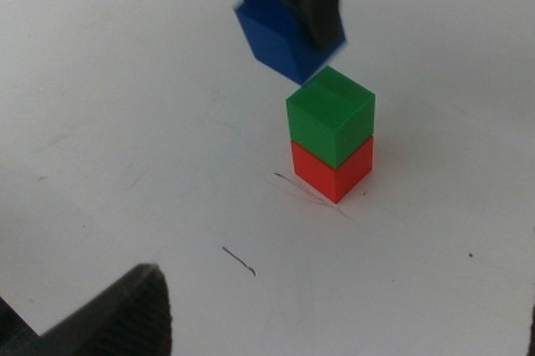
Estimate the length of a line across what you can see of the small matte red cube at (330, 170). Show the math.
Actual size ≈ 6.6 cm
Opposite edges: (295, 172), (370, 169)
Size in pixels = √((370 - 295)² + (172 - 169)²) = 75 px
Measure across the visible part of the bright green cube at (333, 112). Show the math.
Actual size ≈ 6.9 cm
Opposite edges: (301, 144), (361, 86)
Size in pixels = √((361 - 301)² + (144 - 86)²) = 83 px
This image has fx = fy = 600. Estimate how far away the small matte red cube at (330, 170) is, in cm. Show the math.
Depth = focal length × actual size / size in pixels = 600 × 6.6 / 75 = 52.8 cm
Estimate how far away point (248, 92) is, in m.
0.612
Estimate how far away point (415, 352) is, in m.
0.444
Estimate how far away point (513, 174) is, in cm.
53.5
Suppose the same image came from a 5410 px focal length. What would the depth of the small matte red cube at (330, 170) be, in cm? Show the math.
Depth = focal length × actual size / size in pixels = 5410 × 6.6 / 75 = 476.1 cm
